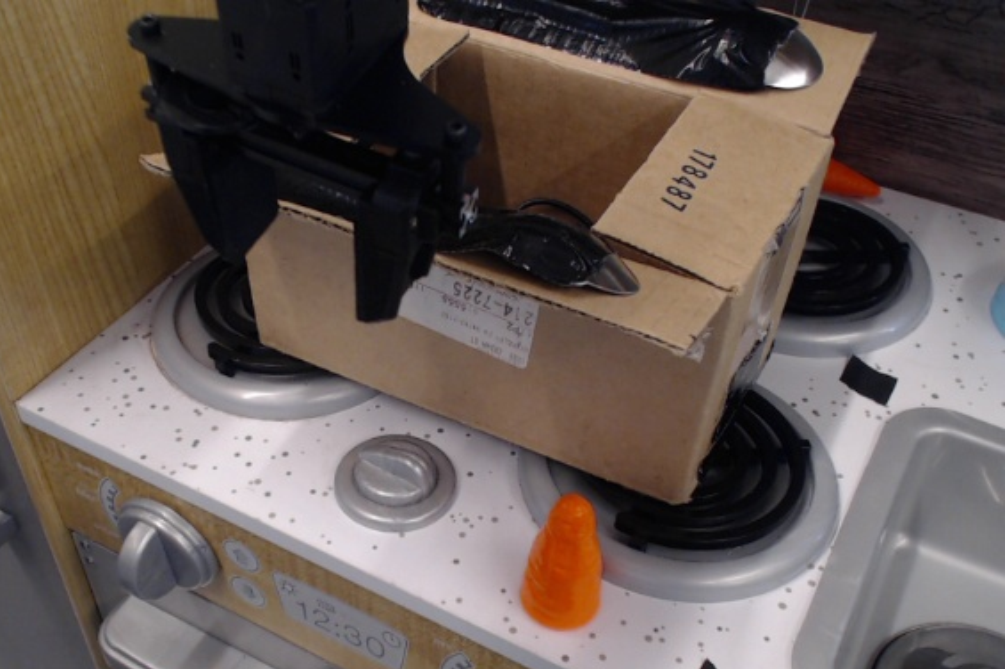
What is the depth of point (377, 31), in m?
0.27
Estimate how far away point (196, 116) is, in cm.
29.4
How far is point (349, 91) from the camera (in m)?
0.27
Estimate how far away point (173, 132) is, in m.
0.29
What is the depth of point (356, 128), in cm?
26.8
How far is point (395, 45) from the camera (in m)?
0.29
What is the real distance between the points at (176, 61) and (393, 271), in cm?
7.8
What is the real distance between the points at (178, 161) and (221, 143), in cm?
1.3
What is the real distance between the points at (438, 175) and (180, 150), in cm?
7.3
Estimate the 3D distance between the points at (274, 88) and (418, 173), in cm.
4.1
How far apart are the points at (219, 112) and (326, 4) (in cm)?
6.3
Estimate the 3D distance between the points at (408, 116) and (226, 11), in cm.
5.0
